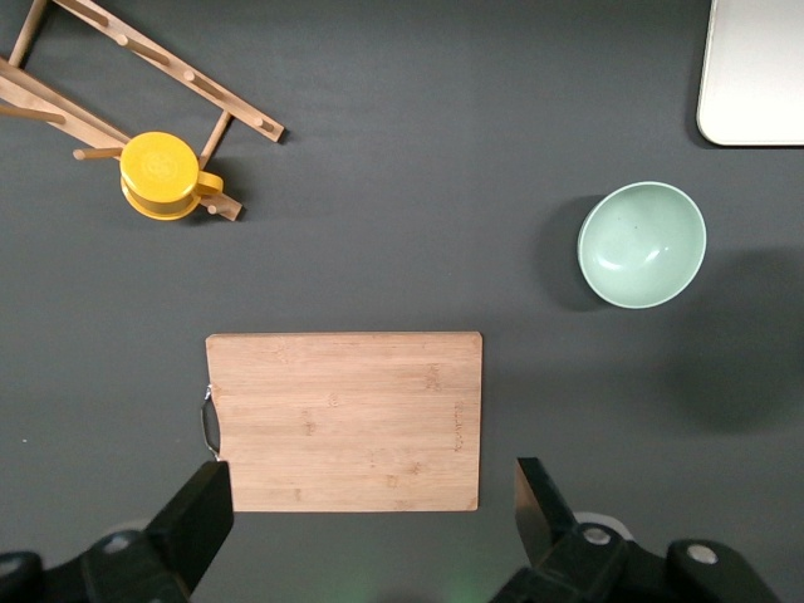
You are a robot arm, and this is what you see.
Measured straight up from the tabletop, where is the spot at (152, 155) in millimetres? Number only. 103
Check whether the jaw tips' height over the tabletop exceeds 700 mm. No
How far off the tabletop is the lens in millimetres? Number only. 569
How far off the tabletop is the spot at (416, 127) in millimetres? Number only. 0
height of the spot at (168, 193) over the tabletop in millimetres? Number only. 105
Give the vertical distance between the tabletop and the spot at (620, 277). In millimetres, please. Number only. 19
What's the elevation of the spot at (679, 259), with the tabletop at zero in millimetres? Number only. 39
